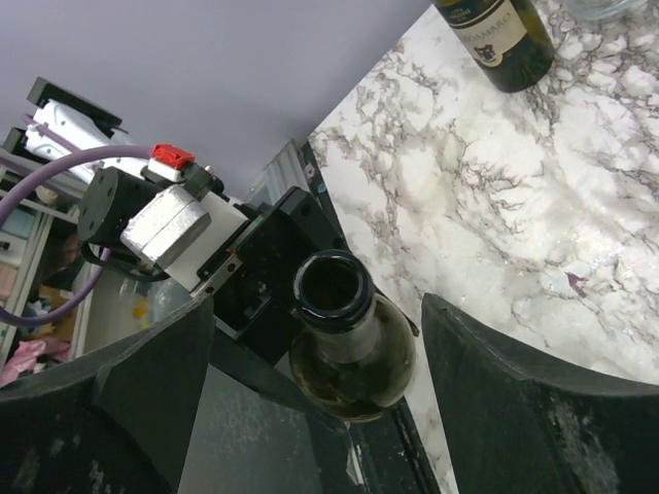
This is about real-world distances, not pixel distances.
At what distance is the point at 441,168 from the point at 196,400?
0.462 meters

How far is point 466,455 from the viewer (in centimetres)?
9.5

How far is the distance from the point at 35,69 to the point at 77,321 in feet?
5.380

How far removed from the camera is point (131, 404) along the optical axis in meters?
0.086

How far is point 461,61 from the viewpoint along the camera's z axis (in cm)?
56.3

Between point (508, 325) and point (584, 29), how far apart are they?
34.4 cm

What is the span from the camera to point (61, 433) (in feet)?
0.212

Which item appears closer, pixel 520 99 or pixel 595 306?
pixel 595 306

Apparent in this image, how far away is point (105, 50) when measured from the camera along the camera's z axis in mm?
619

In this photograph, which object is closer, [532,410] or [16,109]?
[532,410]

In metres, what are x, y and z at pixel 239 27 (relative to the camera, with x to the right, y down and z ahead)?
(-0.150, -0.359, 0.644)

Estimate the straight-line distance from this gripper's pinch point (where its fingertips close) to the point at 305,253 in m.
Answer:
0.136

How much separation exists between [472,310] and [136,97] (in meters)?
0.633

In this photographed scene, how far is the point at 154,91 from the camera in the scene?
68.0 cm

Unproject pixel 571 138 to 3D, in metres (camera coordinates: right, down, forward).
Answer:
(0.246, -0.115, 0.411)

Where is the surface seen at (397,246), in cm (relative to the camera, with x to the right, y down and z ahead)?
(8.5, -0.5, 52.5)

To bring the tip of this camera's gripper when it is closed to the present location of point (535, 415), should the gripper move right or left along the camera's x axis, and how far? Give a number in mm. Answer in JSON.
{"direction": "right", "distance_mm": 37}

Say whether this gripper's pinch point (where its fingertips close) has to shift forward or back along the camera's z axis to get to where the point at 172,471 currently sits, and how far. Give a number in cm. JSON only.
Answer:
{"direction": "back", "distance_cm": 4.2}

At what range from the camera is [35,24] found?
1.882ft

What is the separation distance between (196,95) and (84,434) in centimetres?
72.9

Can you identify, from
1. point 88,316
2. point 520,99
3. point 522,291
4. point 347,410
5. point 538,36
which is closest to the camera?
point 347,410

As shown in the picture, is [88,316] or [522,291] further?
[88,316]

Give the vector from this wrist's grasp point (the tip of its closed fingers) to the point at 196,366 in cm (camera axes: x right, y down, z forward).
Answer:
(-3.7, 1.7, -2.4)

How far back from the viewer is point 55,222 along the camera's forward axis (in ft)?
6.729

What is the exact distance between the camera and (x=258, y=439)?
1.891 feet

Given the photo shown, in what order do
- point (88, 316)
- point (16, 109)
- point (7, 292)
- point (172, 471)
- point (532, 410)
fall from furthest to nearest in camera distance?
point (88, 316), point (7, 292), point (16, 109), point (172, 471), point (532, 410)

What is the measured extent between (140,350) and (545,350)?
0.362 m
